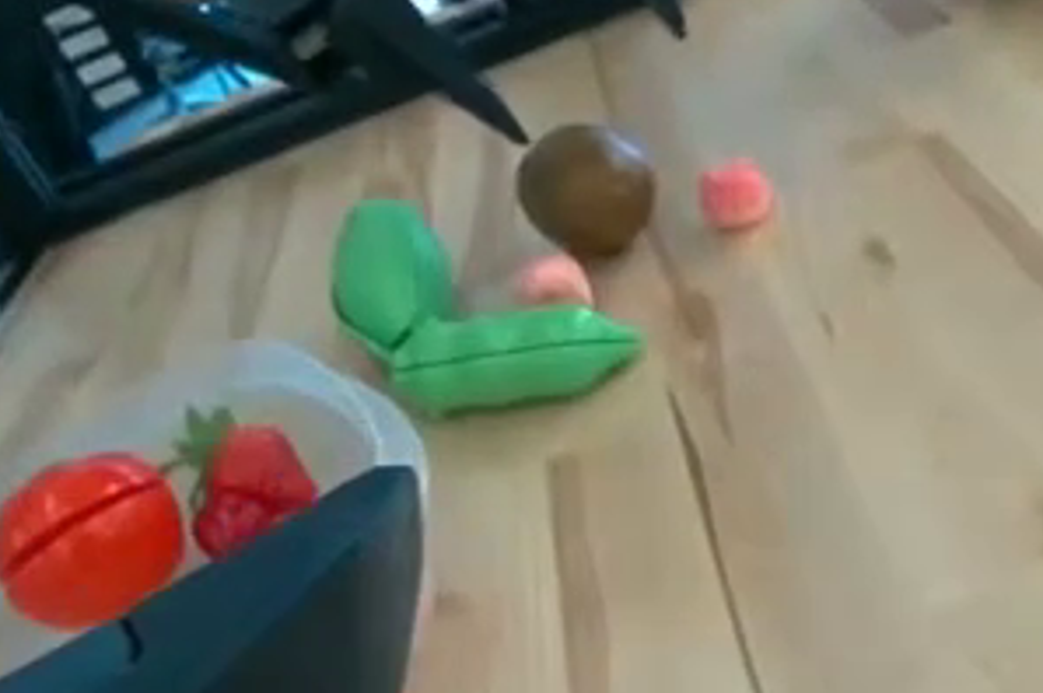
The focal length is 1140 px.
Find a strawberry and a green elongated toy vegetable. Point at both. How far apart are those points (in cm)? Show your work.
Strawberry: at (250, 481), depth ~ 36.5 cm
Green elongated toy vegetable: at (540, 355), depth ~ 37.6 cm
Offset in the image plane ~ 10.0 cm
Depth offset = 37.6 - 36.5 = 1.1 cm
Total distance = sqrt(offset in the image plane**2 + depth offset**2) = sqrt(10.0**2 + 1.1**2) = 10.1 cm
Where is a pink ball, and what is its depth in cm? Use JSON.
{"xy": [733, 183], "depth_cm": 42.8}
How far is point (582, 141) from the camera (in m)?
0.43
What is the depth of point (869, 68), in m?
0.52
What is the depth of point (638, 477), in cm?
33.7
